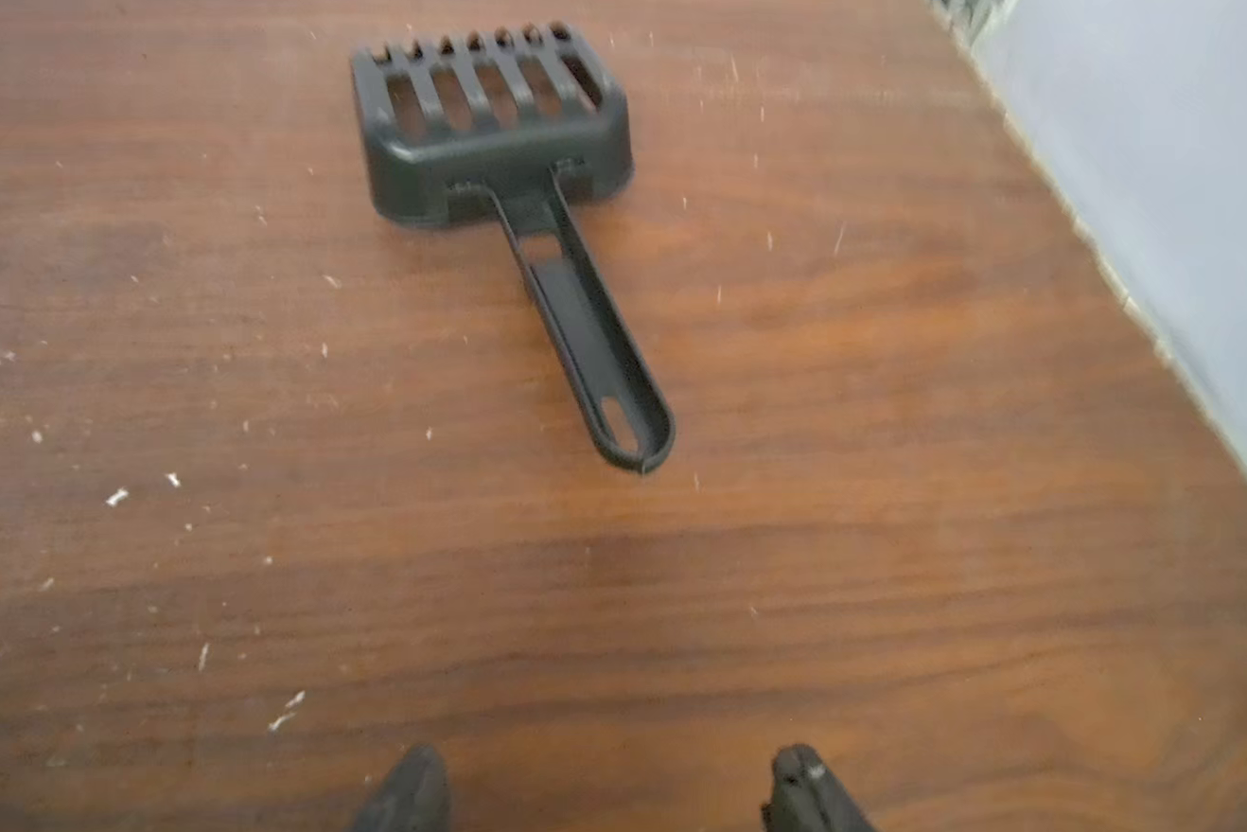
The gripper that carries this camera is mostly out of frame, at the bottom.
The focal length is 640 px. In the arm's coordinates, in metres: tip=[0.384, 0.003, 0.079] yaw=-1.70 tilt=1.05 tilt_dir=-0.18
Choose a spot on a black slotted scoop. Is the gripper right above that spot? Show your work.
Black slotted scoop: at (498, 119)
Going straight down, the gripper lands at: (581, 821)
Gap right in the picture ≈ -0.036 m
Gap up in the picture ≈ 0.195 m
Picture right, in the arm's axes = (cos(yaw), sin(yaw)) = (cos(-1.70), sin(-1.70)) = (-0.129, -0.992)
Picture up, in the arm's axes = (-sin(yaw), cos(yaw)) = (0.992, -0.129)
Move = gap right · picture right + gap up · picture up = -0.036 · (-0.129, -0.992) + 0.195 · (0.992, -0.129) = (0.198, 0.011) m
Target = tip + move = (0.384, 0.003) + (0.198, 0.011) = (0.582, 0.014) m
Distance to move = √(0.198² + 0.011²) = 0.198 m
Lined up (within 0.02 m)? 0.198 ≥ 0.02, so no
